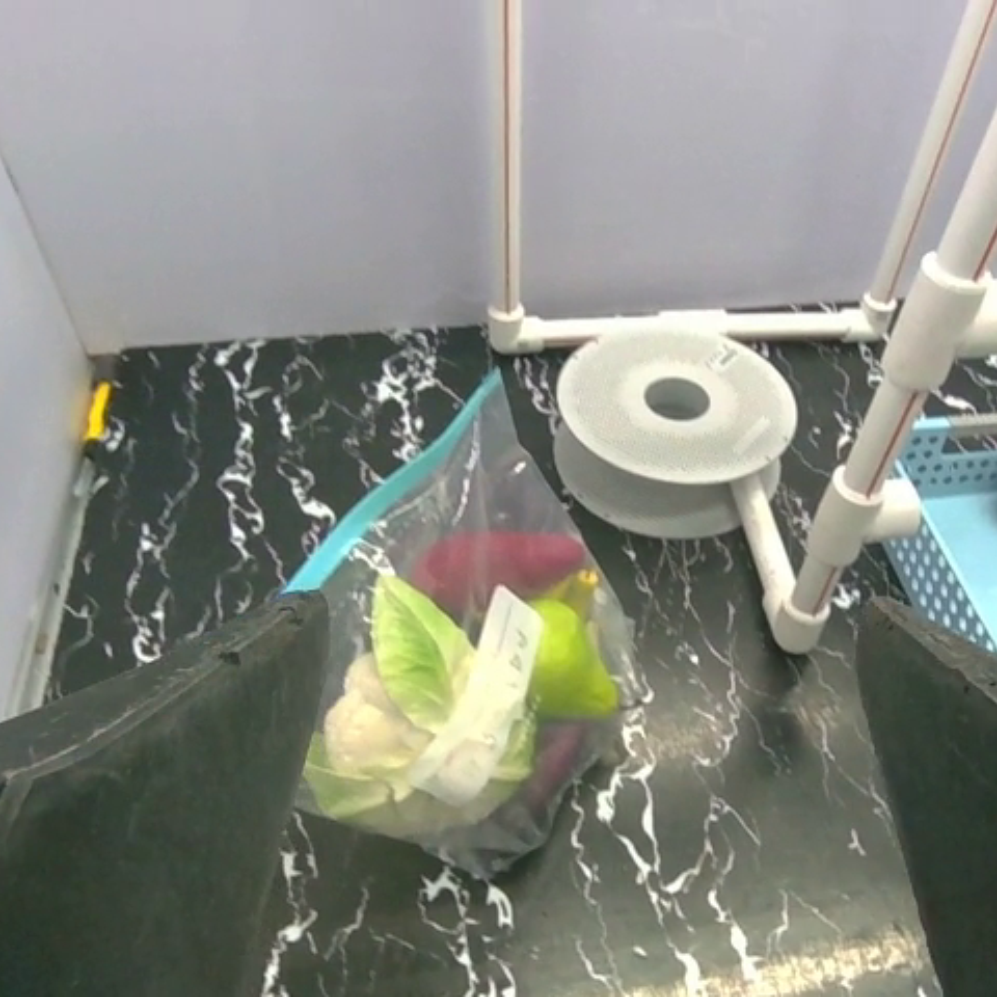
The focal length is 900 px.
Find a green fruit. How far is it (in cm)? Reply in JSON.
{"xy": [572, 690], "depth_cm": 53.5}
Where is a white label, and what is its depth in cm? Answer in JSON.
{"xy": [455, 763], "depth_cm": 45.5}
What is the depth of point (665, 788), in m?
0.582
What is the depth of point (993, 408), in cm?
87.6
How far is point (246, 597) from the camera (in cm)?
65.8
